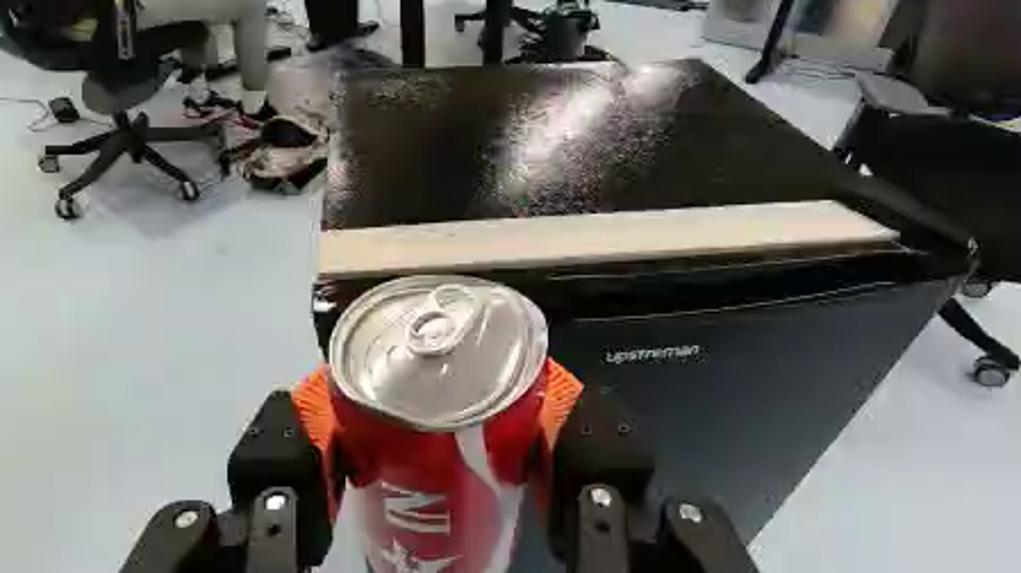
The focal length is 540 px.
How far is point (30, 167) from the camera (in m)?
2.134
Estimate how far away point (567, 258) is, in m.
0.379
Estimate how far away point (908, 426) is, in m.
1.200
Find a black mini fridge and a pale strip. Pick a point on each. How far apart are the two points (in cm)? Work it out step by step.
Black mini fridge: at (760, 392), depth ≈ 43.5 cm
Pale strip: at (601, 239), depth ≈ 39.5 cm
Gap across the image ≈ 18.5 cm
Depth gap = 43.5 - 39.5 = 4.0 cm
Straight-line distance = √(gap across the image² + depth gap²) = √(18.5² + 4.0²) = 18.9 cm
